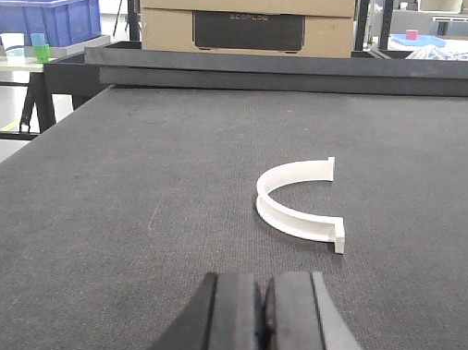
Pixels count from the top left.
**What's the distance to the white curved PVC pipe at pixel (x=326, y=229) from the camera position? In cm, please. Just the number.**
44.3

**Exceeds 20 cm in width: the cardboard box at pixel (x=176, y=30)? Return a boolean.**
False

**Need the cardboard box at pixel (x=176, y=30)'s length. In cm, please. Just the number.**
46.8

